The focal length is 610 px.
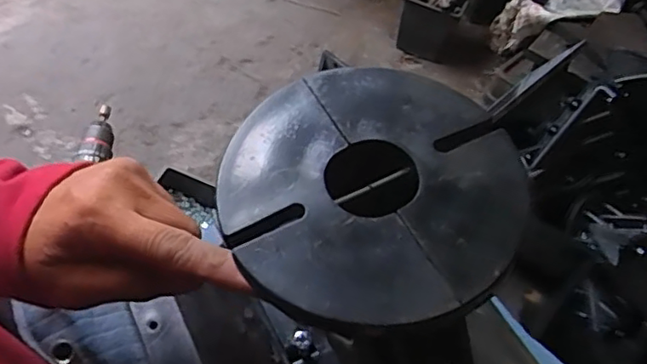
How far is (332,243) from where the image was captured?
0.22 metres

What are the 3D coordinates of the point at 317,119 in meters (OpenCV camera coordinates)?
(-0.003, -0.026, 0.252)

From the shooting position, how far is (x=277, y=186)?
0.23m

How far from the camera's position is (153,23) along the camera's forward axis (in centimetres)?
132.2

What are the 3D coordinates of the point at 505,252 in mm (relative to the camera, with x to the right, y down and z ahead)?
(64, 25, 215)

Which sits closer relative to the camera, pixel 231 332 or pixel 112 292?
pixel 112 292

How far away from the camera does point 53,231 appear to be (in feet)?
0.91

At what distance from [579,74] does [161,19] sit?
87.5 cm

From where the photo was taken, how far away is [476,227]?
0.22 meters

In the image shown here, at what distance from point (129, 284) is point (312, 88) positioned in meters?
0.13

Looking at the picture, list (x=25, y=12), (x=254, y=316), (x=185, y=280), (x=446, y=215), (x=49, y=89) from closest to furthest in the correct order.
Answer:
(x=446, y=215), (x=185, y=280), (x=254, y=316), (x=49, y=89), (x=25, y=12)

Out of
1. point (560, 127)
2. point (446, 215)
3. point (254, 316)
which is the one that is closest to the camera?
point (446, 215)

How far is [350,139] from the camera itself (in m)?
0.25

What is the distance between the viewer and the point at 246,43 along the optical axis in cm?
128.3

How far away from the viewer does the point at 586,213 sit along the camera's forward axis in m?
0.92

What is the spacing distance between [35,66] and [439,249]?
1177mm

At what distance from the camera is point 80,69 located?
3.977 ft

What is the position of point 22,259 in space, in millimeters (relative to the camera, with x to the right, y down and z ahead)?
(-139, 36, 280)

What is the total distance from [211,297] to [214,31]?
39.18 inches

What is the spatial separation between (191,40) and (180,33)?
3.5cm

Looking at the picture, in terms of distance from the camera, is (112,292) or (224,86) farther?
(224,86)
